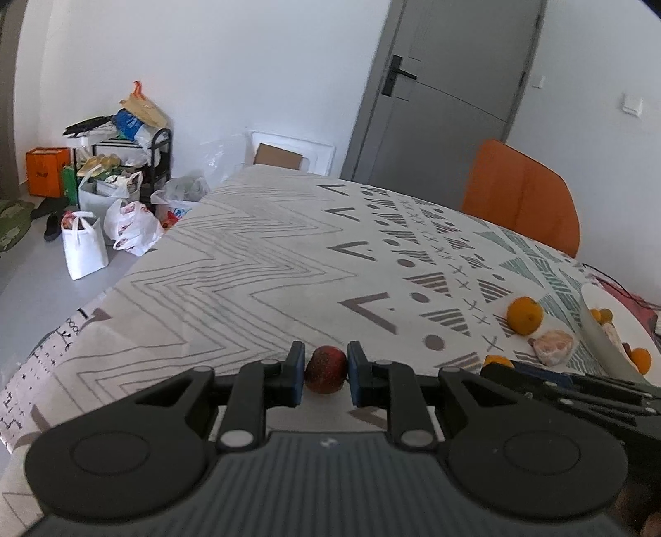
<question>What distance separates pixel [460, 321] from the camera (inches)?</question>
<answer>The depth is 9.7 inches.</answer>
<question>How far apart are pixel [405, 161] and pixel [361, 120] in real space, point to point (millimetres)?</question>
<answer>Roughly 332 millimetres.</answer>
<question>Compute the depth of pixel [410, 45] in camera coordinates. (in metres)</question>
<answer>Looks like 1.203 metres.</answer>
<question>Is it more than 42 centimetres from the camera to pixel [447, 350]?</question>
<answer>No.</answer>
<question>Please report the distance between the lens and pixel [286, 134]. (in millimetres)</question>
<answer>It's roughly 1499 millimetres from the lens.</answer>
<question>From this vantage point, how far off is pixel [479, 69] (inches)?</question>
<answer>Roughly 49.0 inches.</answer>
